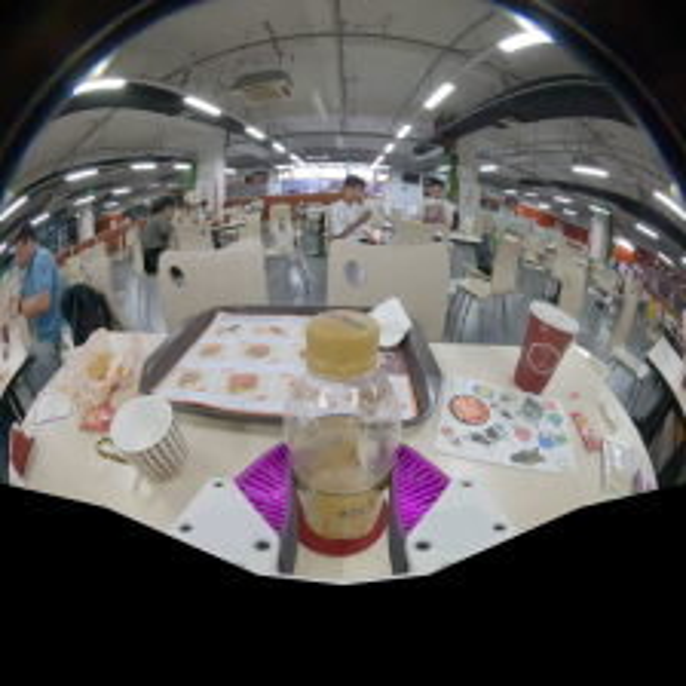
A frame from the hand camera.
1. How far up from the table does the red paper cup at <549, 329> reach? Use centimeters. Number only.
12.4
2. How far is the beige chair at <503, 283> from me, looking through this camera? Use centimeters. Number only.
161.7
